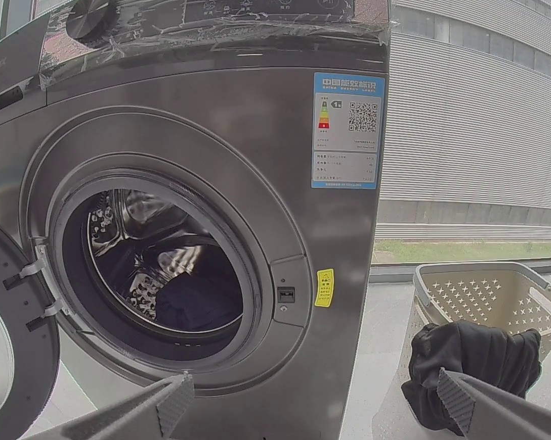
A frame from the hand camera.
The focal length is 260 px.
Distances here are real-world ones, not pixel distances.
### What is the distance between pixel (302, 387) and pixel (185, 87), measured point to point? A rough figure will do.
44 cm.

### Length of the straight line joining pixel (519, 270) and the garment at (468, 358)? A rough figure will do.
42 cm.

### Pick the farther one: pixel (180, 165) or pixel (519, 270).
Pixel (519, 270).

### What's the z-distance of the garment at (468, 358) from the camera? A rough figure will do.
34 cm.

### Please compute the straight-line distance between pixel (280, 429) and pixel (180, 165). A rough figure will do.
52 cm.

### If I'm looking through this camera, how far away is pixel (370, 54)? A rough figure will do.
21 cm.

